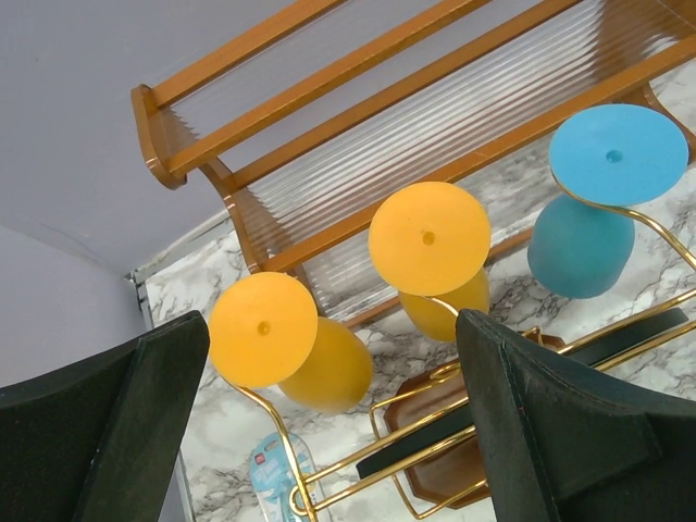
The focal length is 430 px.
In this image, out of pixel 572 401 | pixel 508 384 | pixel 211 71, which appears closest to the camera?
pixel 572 401

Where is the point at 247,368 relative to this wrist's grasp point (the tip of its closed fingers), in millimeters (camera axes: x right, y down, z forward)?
(-57, 44, 113)

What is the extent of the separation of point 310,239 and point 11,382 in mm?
354

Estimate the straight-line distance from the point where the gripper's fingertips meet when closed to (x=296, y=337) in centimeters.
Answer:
11.8

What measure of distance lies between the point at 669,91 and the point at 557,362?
620 mm

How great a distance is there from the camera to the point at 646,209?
0.494 m

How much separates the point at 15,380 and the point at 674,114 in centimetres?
82.6

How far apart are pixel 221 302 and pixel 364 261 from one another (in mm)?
317

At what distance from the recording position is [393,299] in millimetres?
531

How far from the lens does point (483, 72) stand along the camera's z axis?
45.7cm

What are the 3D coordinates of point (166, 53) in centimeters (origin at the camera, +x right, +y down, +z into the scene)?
(-20.1, -23.1, 45.8)

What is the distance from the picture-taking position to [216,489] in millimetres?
525

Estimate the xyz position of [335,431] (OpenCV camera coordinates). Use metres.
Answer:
(-0.020, 0.197, 0.509)

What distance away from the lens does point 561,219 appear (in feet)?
1.083

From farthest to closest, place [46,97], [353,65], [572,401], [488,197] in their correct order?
[488,197] → [46,97] → [353,65] → [572,401]

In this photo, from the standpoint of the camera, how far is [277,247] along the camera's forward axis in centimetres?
49.7

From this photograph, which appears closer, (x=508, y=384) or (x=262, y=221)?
(x=508, y=384)

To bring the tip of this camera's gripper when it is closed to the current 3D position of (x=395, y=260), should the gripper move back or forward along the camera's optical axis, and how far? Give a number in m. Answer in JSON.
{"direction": "forward", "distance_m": 0.115}

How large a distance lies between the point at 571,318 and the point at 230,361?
0.386 meters

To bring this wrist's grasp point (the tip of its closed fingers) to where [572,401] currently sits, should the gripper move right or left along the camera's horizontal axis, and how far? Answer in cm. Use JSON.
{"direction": "right", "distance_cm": 4.6}

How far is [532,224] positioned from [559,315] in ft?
0.388

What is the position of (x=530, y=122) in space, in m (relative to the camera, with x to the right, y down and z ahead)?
(0.169, -0.137, 0.402)

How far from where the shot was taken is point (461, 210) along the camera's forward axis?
261mm

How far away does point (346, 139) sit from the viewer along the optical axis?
476 mm

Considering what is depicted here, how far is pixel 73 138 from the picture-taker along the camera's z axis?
49.3cm

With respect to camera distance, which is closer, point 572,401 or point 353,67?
point 572,401

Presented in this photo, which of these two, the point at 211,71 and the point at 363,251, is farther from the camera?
the point at 363,251
